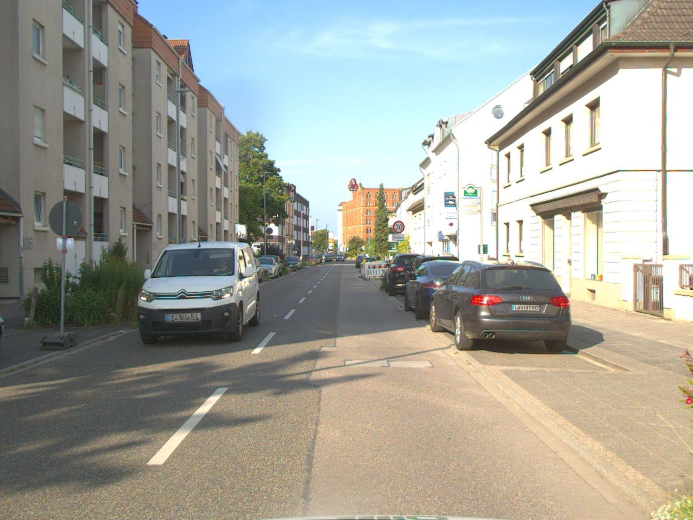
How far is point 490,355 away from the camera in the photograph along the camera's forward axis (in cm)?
1069

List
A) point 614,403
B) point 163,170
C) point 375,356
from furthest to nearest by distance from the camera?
1. point 163,170
2. point 375,356
3. point 614,403

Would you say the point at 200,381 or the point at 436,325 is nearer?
the point at 200,381

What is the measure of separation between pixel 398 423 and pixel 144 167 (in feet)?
114

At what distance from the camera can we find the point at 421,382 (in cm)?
842

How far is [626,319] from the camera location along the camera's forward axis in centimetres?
1569

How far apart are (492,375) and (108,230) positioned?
1014 inches

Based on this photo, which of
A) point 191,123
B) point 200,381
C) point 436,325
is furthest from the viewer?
point 191,123

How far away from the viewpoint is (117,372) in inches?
376

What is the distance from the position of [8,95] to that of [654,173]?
19.9 metres

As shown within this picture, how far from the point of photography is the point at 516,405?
736 cm

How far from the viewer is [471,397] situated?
7.65m

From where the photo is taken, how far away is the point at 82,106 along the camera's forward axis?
28.3 metres

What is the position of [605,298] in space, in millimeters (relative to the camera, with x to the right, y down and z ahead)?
(7676, 1095, 20642)

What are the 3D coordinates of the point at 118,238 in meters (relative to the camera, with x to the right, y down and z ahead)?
(-10.55, -0.97, 32.55)

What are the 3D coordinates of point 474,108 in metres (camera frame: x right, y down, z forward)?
(8.34, -9.34, 45.25)

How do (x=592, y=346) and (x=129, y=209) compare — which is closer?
(x=592, y=346)

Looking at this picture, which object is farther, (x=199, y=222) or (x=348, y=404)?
(x=199, y=222)

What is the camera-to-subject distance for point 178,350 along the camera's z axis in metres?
11.6

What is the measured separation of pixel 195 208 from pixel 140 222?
14009 millimetres

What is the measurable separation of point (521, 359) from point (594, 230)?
13.8 metres

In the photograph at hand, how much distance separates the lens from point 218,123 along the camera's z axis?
59.8 metres

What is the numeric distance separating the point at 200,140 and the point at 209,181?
9.99 feet
